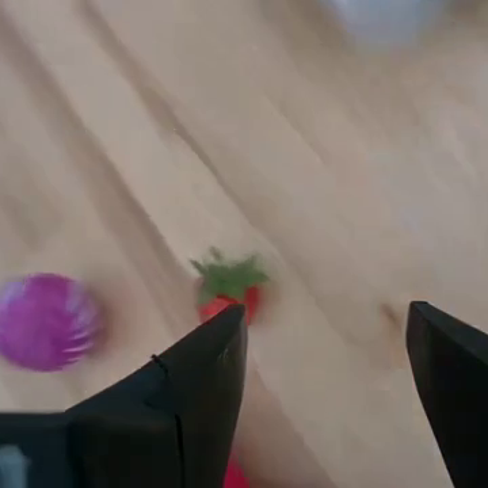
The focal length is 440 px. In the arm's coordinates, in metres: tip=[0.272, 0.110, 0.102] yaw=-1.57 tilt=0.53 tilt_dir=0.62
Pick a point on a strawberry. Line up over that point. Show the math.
Strawberry: pixel (229, 286)
Spot straight below the gripper: (378, 298)
Error right in the image ≈ -0.076 m
Error up in the image ≈ 0.005 m
Image right, in the arm's axes = (cos(yaw), sin(yaw)) = (cos(-1.57), sin(-1.57)) = (0.001, -1.000)
Image up, in the arm's axes = (-sin(yaw), cos(yaw)) = (1.000, 0.001)
Move = error right × image right + error up × image up = -0.076 × (0.001, -1.000) + 0.005 × (1.000, 0.001) = (0.005, 0.076) m
Goal = tip + move = (0.272, 0.110) + (0.005, 0.076) = (0.277, 0.186) m
Length of the move = √(0.005² + 0.076²) = 0.076 m
Already lined up (within 0.02 m)? 0.076 ≥ 0.02, so no
